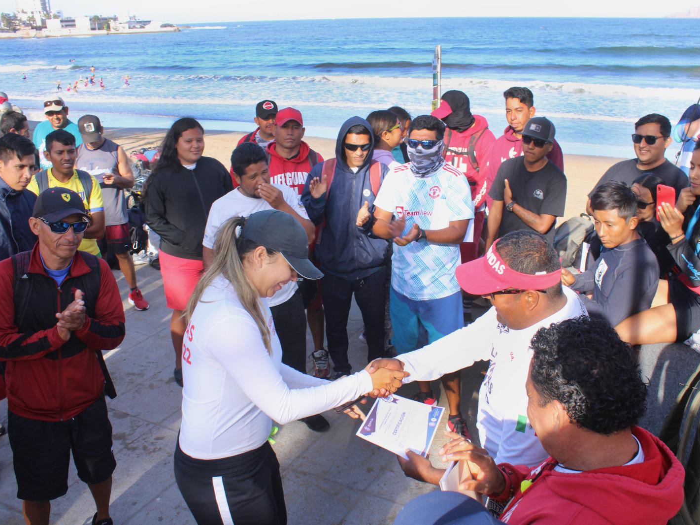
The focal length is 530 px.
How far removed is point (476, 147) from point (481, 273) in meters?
3.91

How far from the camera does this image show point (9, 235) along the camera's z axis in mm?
3813

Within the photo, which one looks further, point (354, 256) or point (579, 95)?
point (579, 95)

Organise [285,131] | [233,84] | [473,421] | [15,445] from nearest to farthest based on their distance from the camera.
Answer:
[15,445]
[473,421]
[285,131]
[233,84]

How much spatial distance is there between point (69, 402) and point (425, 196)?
8.99 ft

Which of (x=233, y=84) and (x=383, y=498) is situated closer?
(x=383, y=498)

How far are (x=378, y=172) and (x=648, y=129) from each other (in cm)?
262

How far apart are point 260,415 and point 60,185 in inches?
143

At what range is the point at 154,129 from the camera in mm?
19039

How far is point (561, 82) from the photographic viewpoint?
1046 inches

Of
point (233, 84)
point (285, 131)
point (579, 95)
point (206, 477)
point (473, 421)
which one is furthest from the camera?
point (233, 84)

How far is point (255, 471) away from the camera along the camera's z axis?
2397 millimetres

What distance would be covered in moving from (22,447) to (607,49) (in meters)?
47.3

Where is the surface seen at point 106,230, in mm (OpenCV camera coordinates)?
(-2784, -369, 6063)

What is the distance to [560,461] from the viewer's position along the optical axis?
1.56 metres

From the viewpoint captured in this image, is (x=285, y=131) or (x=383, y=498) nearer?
(x=383, y=498)

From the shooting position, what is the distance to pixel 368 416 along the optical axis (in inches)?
106

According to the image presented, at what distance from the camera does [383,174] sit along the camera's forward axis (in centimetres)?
452

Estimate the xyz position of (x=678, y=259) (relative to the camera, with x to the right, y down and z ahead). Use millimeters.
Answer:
(2328, -19, 3719)

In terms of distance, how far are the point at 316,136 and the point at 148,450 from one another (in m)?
13.8

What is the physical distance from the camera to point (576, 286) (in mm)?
4364

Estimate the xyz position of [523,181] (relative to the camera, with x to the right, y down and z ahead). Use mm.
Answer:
(1637, -763, 4949)

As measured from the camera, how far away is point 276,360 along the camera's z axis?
2.45 m
